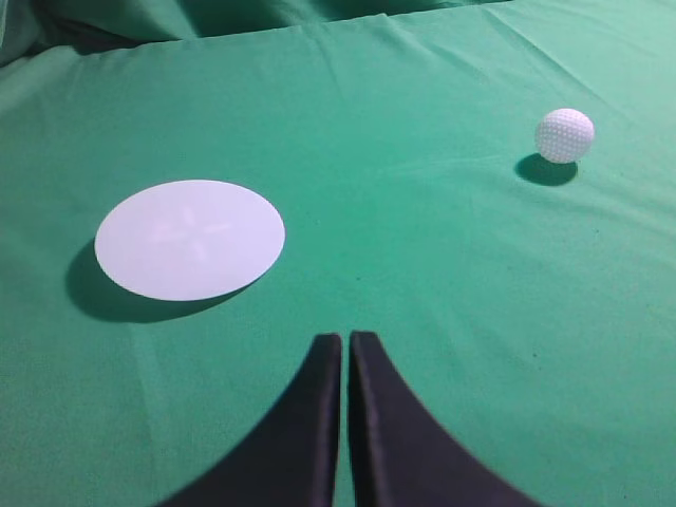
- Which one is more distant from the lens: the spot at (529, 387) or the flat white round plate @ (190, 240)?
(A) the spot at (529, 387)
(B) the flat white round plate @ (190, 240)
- (B)
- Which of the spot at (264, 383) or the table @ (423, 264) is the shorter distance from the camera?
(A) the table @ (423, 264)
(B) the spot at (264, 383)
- (B)
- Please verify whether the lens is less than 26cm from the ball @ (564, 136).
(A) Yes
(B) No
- (B)
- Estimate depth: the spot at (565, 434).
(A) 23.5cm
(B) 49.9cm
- (A)
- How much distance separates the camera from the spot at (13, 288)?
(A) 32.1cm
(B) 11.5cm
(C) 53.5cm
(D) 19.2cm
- (A)
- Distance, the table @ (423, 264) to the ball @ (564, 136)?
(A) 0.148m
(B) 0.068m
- (A)
